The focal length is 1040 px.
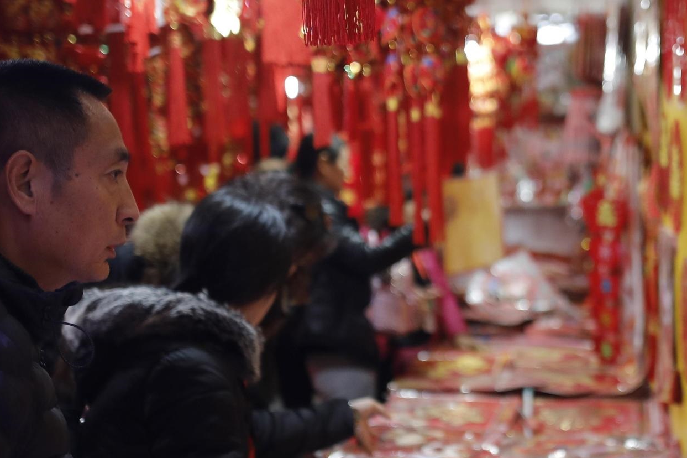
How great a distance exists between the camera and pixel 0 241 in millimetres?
1343

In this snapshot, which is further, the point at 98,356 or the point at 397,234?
the point at 397,234

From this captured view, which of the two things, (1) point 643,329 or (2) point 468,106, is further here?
(2) point 468,106

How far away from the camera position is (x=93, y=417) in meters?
1.81

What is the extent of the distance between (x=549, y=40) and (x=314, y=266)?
245 inches

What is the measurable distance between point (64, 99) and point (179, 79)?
253 cm

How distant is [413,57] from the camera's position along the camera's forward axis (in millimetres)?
4295

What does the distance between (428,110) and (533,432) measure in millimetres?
1739

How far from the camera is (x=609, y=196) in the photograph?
16.1ft

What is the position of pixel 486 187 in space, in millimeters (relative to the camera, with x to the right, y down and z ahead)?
(719, -210, 5224)

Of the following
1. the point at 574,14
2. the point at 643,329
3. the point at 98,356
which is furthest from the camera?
the point at 574,14

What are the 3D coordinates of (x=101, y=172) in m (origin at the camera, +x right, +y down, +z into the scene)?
(-0.29, -0.07, 1.38)

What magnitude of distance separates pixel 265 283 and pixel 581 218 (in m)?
5.63

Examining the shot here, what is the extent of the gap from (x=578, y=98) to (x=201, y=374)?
624 cm

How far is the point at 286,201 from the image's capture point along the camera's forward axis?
112 inches

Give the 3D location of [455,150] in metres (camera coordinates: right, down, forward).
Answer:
(0.52, -0.36, 4.78)

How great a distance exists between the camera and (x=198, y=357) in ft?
5.83

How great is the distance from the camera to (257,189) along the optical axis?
2.79m

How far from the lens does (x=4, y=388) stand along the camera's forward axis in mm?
1186

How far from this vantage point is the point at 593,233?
213 inches

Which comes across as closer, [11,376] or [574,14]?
[11,376]

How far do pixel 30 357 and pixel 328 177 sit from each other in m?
3.24

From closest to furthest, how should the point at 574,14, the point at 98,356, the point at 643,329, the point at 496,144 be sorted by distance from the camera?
1. the point at 98,356
2. the point at 643,329
3. the point at 496,144
4. the point at 574,14
